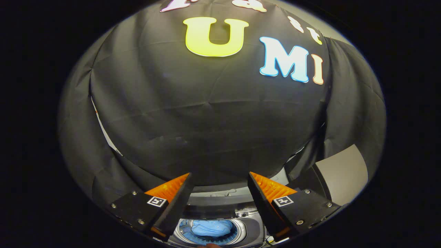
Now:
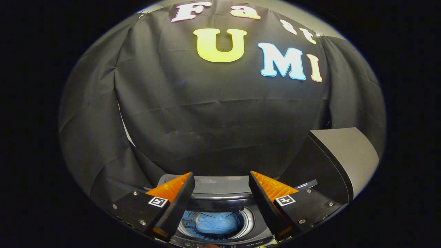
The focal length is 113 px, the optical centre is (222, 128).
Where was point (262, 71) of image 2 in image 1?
[262, 70]
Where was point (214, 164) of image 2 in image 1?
[203, 168]
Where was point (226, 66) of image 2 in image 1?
[219, 62]
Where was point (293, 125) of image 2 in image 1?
[288, 128]
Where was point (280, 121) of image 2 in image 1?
[275, 124]
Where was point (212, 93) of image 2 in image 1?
[200, 94]
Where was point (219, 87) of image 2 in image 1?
[210, 87]
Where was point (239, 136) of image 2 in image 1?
[230, 141]
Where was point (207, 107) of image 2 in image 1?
[194, 111]
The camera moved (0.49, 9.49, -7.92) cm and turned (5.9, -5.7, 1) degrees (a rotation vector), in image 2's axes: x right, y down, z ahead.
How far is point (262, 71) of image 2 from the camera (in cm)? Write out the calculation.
Same point in image 1: (262, 70)
Lens distortion: too large to triangulate
Depth ≈ 57.6 cm
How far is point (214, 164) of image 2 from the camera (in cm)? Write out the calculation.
Same point in image 1: (203, 168)
Lens distortion: too large to triangulate
Depth ≈ 78.9 cm
